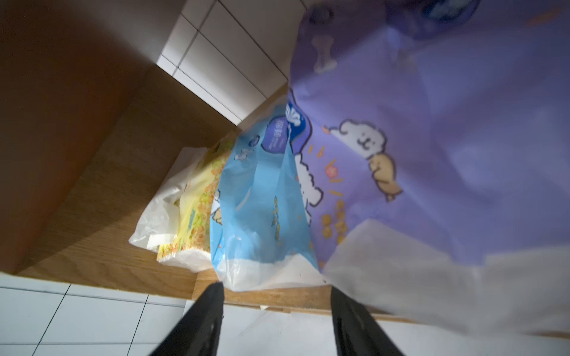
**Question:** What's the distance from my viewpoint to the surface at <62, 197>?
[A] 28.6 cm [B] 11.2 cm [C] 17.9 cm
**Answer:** C

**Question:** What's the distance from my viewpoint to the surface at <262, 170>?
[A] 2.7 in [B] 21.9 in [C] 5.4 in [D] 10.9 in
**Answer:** C

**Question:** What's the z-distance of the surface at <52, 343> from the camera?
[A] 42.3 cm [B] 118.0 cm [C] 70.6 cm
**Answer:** A

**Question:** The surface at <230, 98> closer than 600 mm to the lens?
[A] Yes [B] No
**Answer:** A

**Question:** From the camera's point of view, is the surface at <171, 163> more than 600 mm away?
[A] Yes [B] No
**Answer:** B

